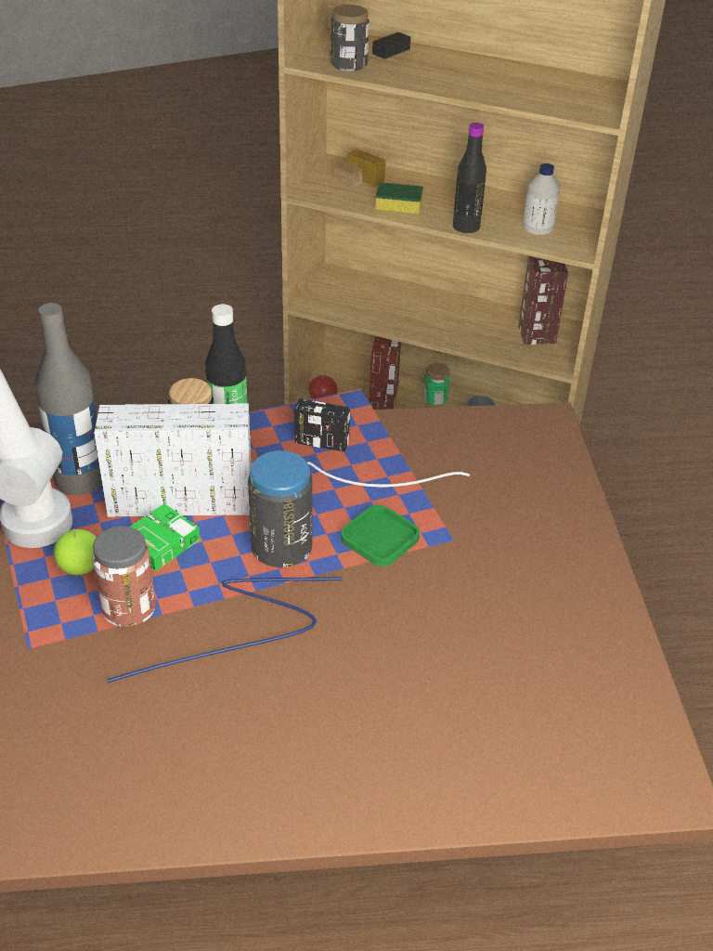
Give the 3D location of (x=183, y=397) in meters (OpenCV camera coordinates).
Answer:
(-0.246, -0.110, 1.650)

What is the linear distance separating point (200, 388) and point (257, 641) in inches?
15.22

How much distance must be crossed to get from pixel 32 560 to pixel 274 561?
0.34m

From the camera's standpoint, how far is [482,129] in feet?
7.76

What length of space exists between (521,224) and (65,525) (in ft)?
4.39

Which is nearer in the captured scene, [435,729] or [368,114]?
[435,729]

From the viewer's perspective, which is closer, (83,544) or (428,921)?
(83,544)

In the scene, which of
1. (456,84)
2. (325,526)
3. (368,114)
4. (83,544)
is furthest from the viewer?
(368,114)

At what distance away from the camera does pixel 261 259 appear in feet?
11.64

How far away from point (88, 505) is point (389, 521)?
0.44 metres

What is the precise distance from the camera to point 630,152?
2.41m

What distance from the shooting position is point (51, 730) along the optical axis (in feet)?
4.61

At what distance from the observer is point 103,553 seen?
1453 mm

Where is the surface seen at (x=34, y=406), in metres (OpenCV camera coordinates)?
(-0.828, -0.178, 2.989)

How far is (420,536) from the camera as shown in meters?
1.67

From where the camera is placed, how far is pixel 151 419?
159.6cm

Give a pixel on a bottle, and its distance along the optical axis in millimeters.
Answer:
[67, 407], 1603 millimeters

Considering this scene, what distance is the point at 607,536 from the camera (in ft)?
5.51
